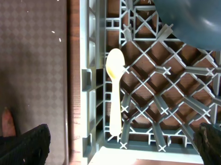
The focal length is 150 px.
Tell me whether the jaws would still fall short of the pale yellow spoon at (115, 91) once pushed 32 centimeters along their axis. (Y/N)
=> N
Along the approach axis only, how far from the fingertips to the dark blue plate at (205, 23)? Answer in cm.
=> roughly 11.7 centimeters
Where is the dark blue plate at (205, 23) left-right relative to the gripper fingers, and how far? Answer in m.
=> right 0.099 meters
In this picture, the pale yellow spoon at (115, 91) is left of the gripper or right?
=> left
